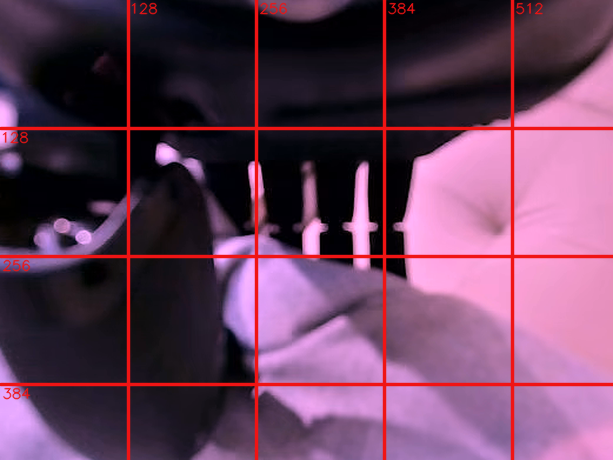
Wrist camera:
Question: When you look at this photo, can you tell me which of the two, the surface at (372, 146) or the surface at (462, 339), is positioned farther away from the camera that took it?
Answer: surface at (462, 339)

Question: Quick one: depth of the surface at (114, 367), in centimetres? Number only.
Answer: 7.1

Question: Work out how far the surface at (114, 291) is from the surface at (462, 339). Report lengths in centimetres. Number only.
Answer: 9.5

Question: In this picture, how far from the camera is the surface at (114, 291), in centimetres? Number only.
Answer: 6.2

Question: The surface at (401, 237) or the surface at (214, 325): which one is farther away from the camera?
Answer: surface at (401, 237)

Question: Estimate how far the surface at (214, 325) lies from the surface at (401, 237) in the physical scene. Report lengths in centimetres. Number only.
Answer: 7.3

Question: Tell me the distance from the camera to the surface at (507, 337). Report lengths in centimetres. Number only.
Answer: 10.9

